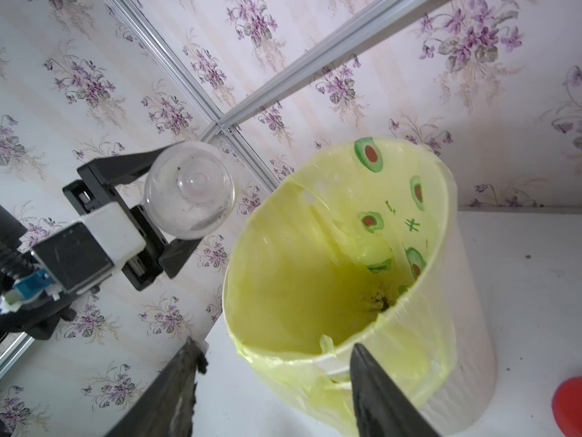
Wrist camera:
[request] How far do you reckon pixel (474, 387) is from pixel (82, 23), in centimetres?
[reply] My estimate is 99.5cm.
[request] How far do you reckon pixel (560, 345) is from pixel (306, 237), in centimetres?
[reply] My estimate is 33.8cm.
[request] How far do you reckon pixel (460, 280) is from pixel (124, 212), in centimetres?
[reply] My estimate is 25.0cm.
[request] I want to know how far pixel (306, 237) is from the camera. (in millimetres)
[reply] 405mm from the camera.
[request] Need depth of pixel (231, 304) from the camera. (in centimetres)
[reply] Roughly 27.4cm.
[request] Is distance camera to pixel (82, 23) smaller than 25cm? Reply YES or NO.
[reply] NO
